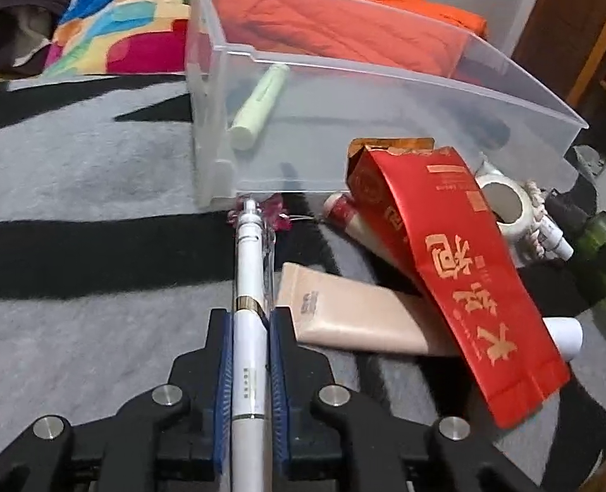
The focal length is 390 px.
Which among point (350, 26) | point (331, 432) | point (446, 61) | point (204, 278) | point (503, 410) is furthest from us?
point (446, 61)

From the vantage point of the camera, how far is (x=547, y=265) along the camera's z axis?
20.8cm

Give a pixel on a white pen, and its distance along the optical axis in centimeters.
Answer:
(248, 372), 10.8 centimeters

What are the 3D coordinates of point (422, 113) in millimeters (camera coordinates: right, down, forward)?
(58, -62, 173)

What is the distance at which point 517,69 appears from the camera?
10.40 inches

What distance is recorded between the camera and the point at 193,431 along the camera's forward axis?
7.0 cm

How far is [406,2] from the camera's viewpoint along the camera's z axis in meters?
0.622

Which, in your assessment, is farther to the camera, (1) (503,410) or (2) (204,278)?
(2) (204,278)

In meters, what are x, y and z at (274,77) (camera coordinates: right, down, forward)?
(-0.010, -0.064, 0.137)

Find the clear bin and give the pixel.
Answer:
(379, 117)

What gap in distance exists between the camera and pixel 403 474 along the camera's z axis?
0.058m

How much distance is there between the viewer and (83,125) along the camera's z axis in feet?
0.621

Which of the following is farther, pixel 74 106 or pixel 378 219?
pixel 74 106

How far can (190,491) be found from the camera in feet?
0.309

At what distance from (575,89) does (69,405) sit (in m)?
1.699

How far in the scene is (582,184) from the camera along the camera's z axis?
1.032 feet

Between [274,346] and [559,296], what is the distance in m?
0.183

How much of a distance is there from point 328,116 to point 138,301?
109mm

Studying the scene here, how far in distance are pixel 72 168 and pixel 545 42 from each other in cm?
258.3
